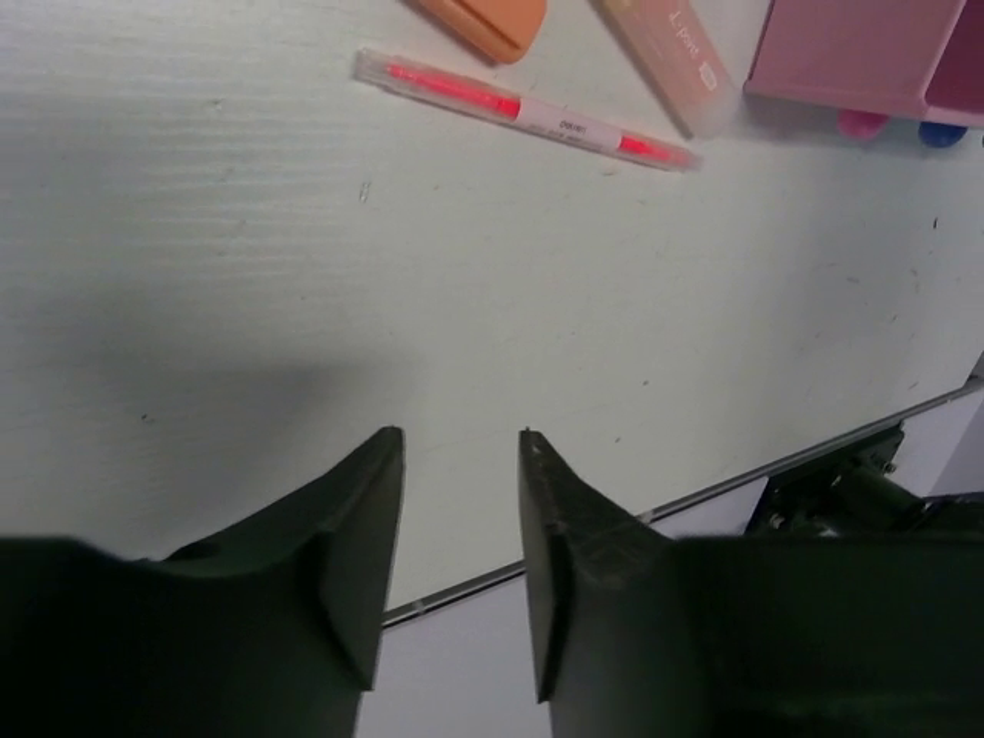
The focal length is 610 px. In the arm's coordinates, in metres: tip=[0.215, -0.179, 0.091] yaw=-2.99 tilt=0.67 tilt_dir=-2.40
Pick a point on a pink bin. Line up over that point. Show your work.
Pink bin: at (894, 57)
Spot straight below the gripper: (337, 323)
Error right in the image: about 0.189 m
Error up in the image: about 0.078 m
Image right, in the arm's axes = (cos(yaw), sin(yaw)) = (cos(-2.99), sin(-2.99)) = (-0.989, -0.151)
Image up, in the arm's axes = (-sin(yaw), cos(yaw)) = (0.151, -0.989)
Move = error right * image right + error up * image up = 0.189 * (-0.989, -0.151) + 0.078 * (0.151, -0.989) = (-0.175, -0.106) m
New position = tip + move = (0.215, -0.179) + (-0.175, -0.106) = (0.040, -0.285) m
Distance to move = sqrt((-0.175)^2 + (-0.106)^2) = 0.205 m
Lined up already (within 0.02 m)? 0.205 >= 0.02, so no
